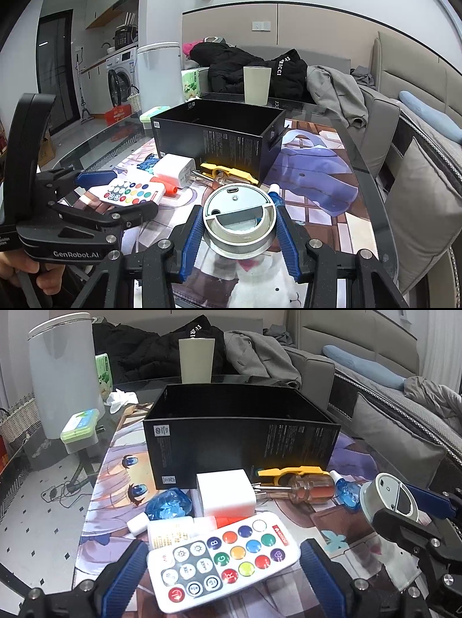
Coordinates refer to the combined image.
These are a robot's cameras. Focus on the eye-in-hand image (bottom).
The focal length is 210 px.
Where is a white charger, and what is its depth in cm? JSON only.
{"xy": [226, 492], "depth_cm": 16.1}
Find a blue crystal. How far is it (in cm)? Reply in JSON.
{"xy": [168, 504], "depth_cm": 16.4}
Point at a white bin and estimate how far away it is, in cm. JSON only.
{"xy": [63, 373], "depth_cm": 23.3}
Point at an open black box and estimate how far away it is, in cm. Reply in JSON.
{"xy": [240, 441], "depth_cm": 17.1}
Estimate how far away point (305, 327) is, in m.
1.122
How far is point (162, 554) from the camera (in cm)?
10.9
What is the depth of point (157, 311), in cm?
104.3
